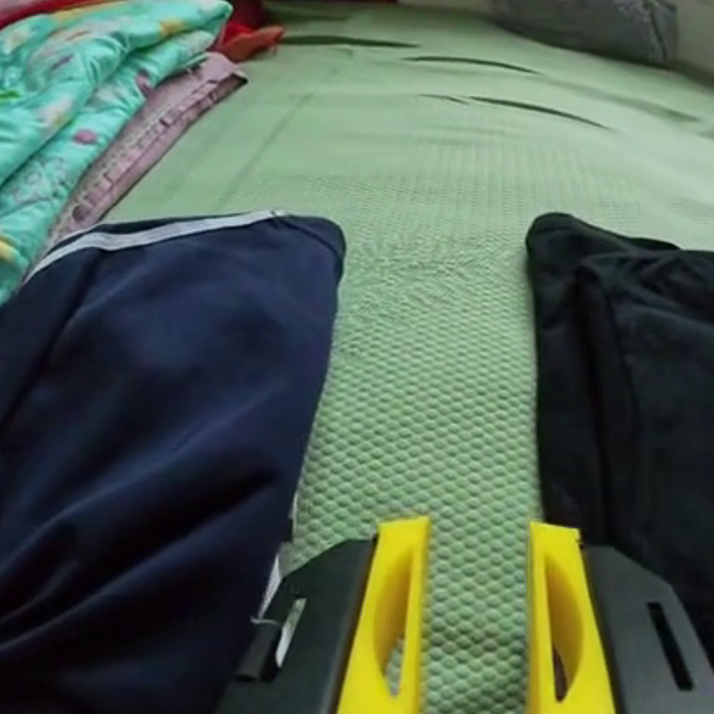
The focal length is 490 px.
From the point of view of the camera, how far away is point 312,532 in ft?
0.72

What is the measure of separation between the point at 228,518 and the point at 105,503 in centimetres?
5.6

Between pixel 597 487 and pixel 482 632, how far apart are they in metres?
0.09

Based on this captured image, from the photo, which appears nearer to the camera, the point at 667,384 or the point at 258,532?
the point at 258,532

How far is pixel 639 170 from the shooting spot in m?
0.49

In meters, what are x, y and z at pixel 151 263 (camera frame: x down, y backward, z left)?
(-0.061, -0.291, 0.120)

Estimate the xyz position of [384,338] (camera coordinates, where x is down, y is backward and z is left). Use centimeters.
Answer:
(-1.1, -30.0, -1.6)

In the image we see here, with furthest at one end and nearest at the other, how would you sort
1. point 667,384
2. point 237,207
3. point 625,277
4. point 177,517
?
point 237,207 → point 625,277 → point 667,384 → point 177,517

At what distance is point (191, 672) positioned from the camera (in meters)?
0.16

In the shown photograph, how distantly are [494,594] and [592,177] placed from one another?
1.410 ft

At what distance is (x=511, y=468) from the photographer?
0.763 ft

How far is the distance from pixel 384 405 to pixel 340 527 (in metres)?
0.07

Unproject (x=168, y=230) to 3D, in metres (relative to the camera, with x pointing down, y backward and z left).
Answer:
(-0.084, -0.310, 0.117)

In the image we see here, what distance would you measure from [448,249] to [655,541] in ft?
0.81

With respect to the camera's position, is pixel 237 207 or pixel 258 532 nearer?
pixel 258 532

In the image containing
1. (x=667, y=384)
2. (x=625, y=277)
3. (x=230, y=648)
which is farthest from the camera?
(x=625, y=277)

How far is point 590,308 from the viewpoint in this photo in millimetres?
281

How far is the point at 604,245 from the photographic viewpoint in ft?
1.08

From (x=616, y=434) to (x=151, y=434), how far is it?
0.23m

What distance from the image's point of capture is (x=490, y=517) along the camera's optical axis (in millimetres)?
215

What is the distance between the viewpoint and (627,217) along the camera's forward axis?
1.332 feet

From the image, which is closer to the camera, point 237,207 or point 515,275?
point 515,275

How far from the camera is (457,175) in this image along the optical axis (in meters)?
0.45
